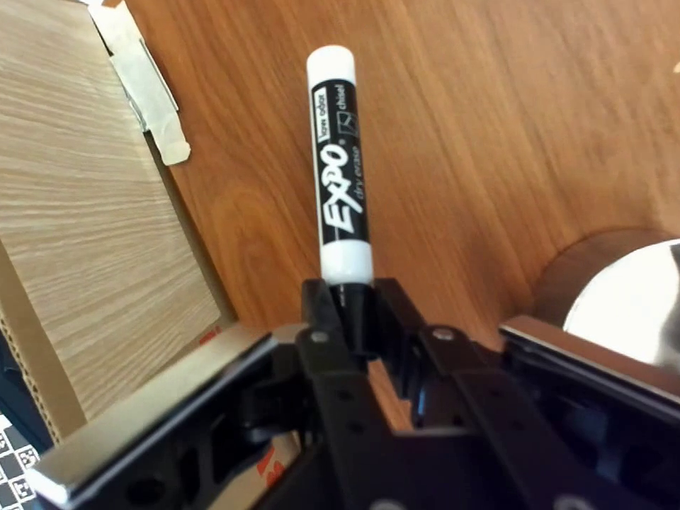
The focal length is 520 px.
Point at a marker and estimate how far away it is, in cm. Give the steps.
Position in the image: (344, 245)
Endpoints: (314, 167), (361, 163)
Size in pixels = sqrt((361 - 314)^2 + (167 - 163)^2) = 47 px
Physical size ≈ 1.7 cm
Distance from the camera = focal length * physical size / size in pixels = 520 * 1.7 / 47 = 18.8 cm
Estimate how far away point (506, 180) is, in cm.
28.2
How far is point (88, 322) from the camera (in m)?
0.223
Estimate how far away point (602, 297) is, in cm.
27.6
